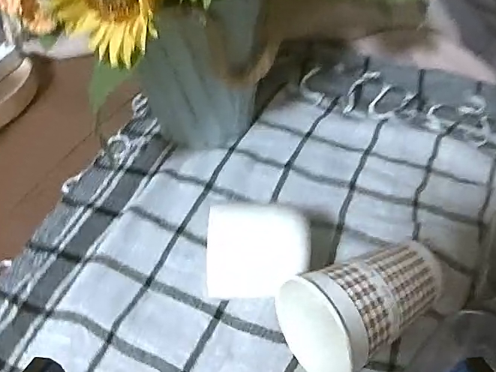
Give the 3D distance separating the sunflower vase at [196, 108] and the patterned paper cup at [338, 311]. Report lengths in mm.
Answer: Roughly 235 millimetres.
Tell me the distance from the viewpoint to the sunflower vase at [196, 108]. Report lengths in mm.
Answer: Close to 392 millimetres.
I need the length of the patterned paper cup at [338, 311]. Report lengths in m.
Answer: Estimated 0.105 metres.
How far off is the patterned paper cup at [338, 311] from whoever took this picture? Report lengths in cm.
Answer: Looks like 23.8 centimetres.
